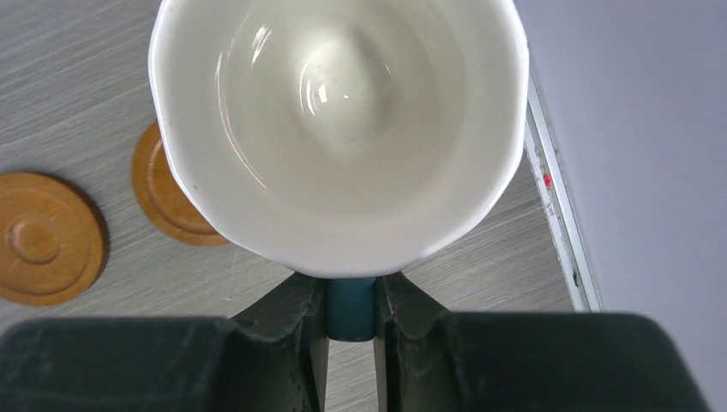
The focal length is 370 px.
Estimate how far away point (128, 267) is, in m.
0.308
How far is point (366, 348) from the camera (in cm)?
33.2
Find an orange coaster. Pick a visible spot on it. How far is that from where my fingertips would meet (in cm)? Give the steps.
Where the fingertips would meet: pixel (351, 255), depth ≈ 14.9 cm
Orange coaster: pixel (54, 248), depth ≈ 29.5 cm
Ahead = object depth − fingertip depth = 29.5 − 14.9 = 14.6 cm
Right of the fingertips ≈ -24.2 cm
Down from the fingertips ≈ 1.2 cm
Straight-line distance = √(ahead² + right² + down²) = √(14.6² + (-24.2)² + 1.2²) = 28.3 cm
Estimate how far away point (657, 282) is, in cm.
28.6
